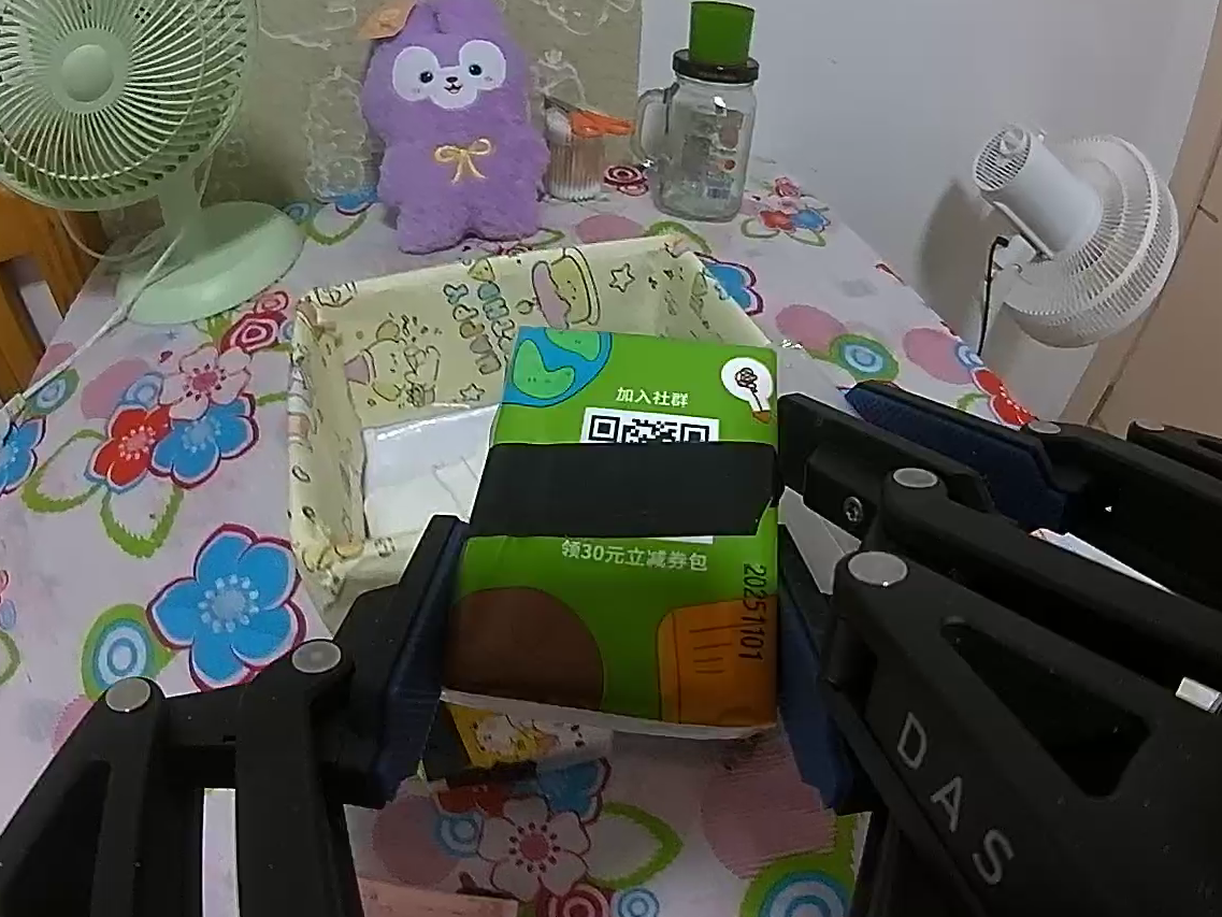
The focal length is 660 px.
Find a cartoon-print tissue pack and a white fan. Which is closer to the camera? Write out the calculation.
Cartoon-print tissue pack: pixel (617, 567), depth: about 9.8 cm
White fan: pixel (1089, 261), depth: about 62.1 cm
Comparison: 9.8 < 62.1
Closer: cartoon-print tissue pack
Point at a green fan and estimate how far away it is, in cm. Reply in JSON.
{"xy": [103, 38], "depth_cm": 26.1}
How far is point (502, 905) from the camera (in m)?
0.171
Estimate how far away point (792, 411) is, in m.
0.123
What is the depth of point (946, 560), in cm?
7.5
